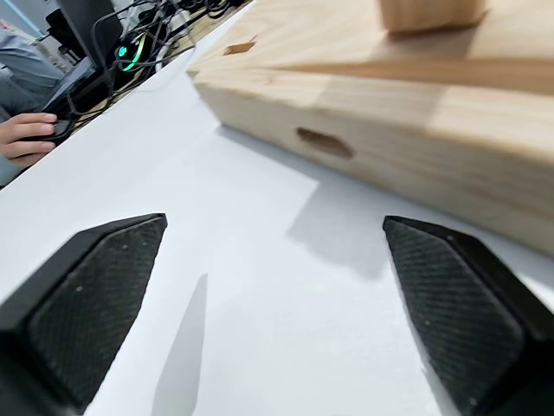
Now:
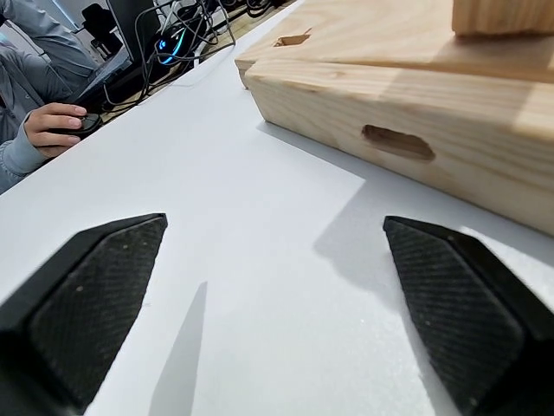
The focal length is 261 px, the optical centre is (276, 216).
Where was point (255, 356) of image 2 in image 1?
[210, 346]
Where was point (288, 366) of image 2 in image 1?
[238, 350]
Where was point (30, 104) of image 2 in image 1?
out of view
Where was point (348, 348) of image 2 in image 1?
[288, 329]
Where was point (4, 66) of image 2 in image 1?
out of view
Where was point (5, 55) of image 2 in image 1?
out of view
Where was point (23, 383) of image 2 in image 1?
on the gripper
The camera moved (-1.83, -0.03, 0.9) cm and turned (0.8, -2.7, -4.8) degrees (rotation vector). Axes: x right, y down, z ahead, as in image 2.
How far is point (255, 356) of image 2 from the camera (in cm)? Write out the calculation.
Same point in image 1: (210, 346)
Lens distortion: small
With the camera's turn undone = (210, 346) rotated by (-0.8, 2.7, 4.8) degrees = (212, 344)
Disparity in x = 212 - 255 = -43 px
Pixels from centre = 212 - 276 = -64 px
Depth = (focal length × move right - pixels from centre × move ahead) / disparity = (261 × (-1.83) - (-64) × 0.9) / (-43) = (-477.63 - (-57.6)) / (-43) = -420.03 / (-43) = 9.8 cm
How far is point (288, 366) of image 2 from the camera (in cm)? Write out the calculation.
Same point in image 1: (238, 350)
Lens distortion: small
With the camera's turn undone = (238, 350) rotated by (-0.8, 2.7, 4.8) degrees = (239, 351)
Disparity in x = 239 - 288 = -49 px
Pixels from centre = 239 - 276 = -37 px
Depth = (focal length × move right - pixels from centre × move ahead) / disparity = (261 × (-1.83) - (-37) × 0.9) / (-49) = (-477.63 - (-33.3)) / (-49) = -444.33 / (-49) = 9.1 cm
